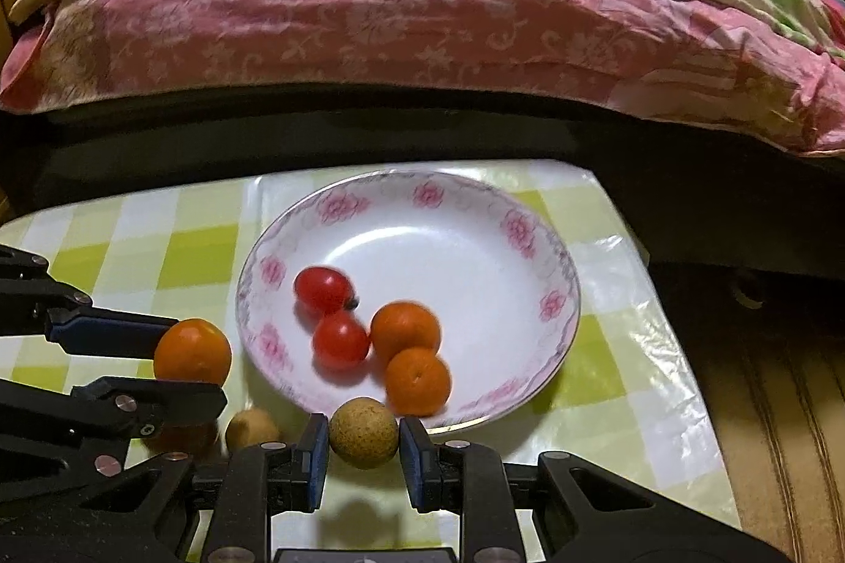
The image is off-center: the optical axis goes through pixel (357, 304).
in camera coordinates (x right, y down, z forward), what is the position of the tangerine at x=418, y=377? use mm.
22, 26, 194
